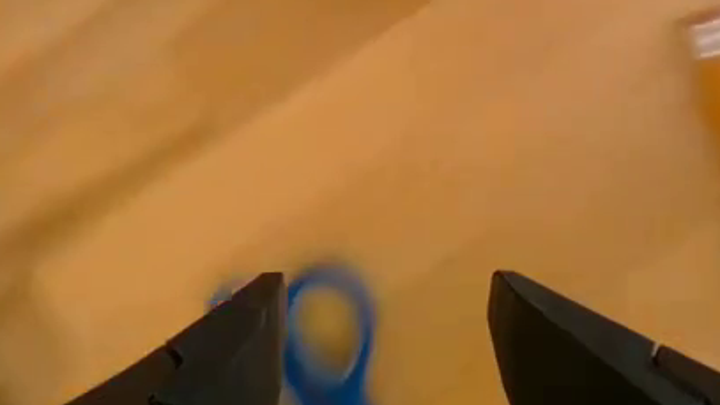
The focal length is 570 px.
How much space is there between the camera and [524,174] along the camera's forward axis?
9.66 inches

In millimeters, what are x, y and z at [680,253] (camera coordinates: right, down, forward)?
(133, 21, 248)

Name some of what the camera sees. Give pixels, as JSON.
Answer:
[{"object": "blue handle ring", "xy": [329, 340]}]

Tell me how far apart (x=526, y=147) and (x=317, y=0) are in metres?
0.107

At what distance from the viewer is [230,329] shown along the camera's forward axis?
7.8 cm

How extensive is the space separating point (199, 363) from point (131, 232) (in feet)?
0.626

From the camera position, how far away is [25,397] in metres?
0.241

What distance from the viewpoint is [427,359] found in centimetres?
24.6

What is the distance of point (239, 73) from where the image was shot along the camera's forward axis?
0.788ft

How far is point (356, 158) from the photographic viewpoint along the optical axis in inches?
9.56

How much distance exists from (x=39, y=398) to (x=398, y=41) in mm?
219

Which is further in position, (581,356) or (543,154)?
(543,154)

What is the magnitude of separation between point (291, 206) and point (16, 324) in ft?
0.431

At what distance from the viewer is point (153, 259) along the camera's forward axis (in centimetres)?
24.1

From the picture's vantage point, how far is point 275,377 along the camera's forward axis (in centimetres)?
9.5

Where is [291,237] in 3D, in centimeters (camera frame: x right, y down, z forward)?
(-3.0, 1.5, 24.3)

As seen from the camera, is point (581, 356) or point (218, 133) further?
point (218, 133)
